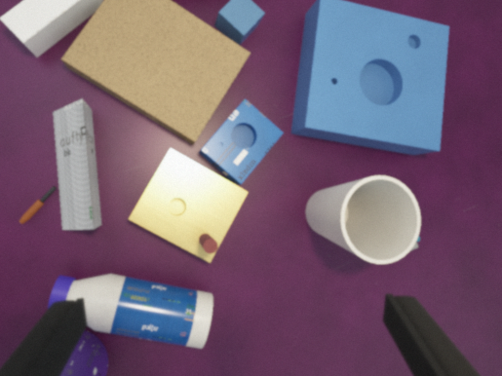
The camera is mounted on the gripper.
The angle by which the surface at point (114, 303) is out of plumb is 74°.
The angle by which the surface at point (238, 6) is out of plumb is 90°.
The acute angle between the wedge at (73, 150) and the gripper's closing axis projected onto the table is 84°.
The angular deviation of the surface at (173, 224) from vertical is 90°.
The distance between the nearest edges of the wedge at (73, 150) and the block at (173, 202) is 0.03 m.
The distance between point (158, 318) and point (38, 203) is 0.15 m.
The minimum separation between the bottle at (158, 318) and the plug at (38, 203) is 0.06 m.
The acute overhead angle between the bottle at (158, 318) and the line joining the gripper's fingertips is 14°.
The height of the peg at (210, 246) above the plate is 0.04 m.
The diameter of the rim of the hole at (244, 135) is 0.03 m.
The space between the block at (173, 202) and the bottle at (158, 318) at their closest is 0.03 m.
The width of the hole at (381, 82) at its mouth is 0.05 m.
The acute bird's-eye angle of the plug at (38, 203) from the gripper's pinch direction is 49°.
